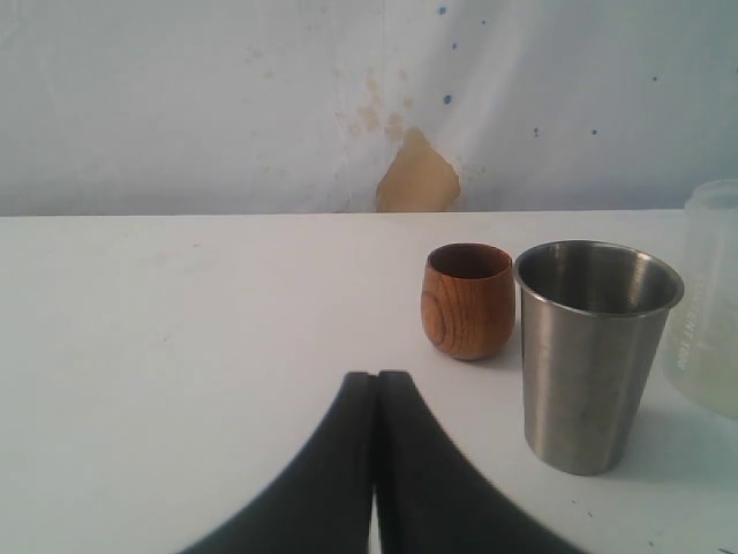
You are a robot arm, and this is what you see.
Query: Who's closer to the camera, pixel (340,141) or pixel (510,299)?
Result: Pixel (510,299).
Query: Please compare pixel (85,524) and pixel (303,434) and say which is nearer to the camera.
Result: Pixel (85,524).
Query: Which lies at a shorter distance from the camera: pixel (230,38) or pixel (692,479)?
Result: Pixel (692,479).
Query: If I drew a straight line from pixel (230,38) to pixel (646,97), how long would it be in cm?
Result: Around 49.4 cm.
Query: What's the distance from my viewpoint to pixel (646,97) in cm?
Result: Around 67.8 cm.
